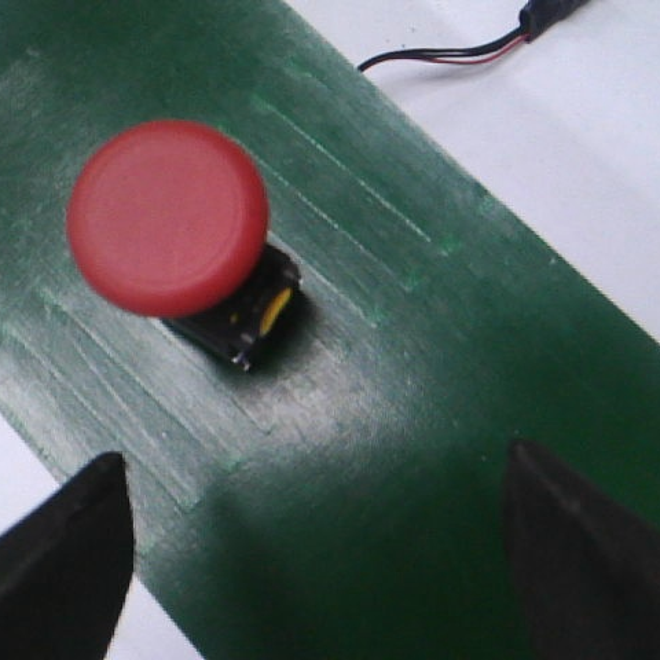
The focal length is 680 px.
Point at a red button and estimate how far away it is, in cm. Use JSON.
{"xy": [168, 205], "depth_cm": 13.0}
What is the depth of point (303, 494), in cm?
18.6
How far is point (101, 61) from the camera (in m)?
0.223
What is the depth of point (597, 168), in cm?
27.8
